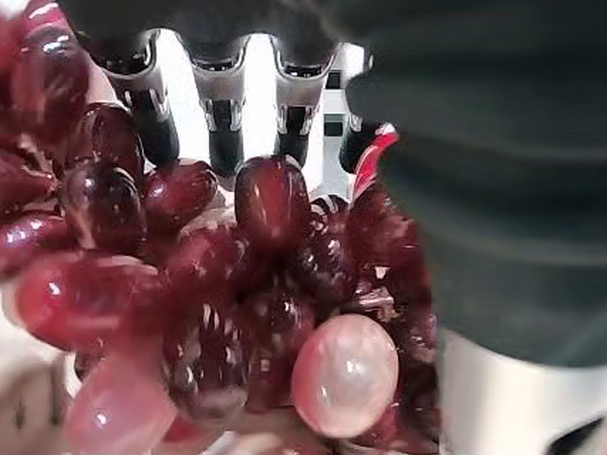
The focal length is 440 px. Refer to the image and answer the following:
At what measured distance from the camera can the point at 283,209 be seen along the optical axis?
11.4cm

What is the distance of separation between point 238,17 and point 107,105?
0.06 m

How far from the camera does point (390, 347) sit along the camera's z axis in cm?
10.0

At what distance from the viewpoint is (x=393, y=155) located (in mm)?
63

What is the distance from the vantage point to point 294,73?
0.12 m

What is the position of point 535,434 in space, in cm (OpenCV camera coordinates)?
(3.1, 2.8, 6.2)

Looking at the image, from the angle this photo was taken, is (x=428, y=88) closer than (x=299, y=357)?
Yes

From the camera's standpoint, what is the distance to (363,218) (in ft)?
0.39

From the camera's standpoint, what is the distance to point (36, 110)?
12.0 cm

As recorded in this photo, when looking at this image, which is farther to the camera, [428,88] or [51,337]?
[51,337]

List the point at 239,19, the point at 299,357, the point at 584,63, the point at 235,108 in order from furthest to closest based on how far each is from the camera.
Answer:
the point at 235,108, the point at 299,357, the point at 239,19, the point at 584,63

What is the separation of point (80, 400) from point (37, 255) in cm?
4.4

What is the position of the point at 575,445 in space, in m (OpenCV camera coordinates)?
(0.037, 0.030, 0.063)

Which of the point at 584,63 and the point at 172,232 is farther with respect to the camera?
the point at 172,232

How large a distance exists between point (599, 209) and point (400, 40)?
0.03 metres

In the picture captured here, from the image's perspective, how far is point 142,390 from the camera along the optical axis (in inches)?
3.28

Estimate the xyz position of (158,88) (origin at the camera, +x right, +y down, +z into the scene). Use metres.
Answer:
(-0.038, -0.036, 0.117)

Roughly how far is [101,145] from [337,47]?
2.63 inches

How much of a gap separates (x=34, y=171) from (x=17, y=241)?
0.03 metres

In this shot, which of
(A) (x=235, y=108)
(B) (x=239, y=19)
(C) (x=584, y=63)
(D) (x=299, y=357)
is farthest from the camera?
(A) (x=235, y=108)

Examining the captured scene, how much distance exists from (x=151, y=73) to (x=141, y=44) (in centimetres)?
1.5

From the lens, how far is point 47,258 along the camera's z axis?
9.9 centimetres

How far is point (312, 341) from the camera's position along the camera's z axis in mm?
99
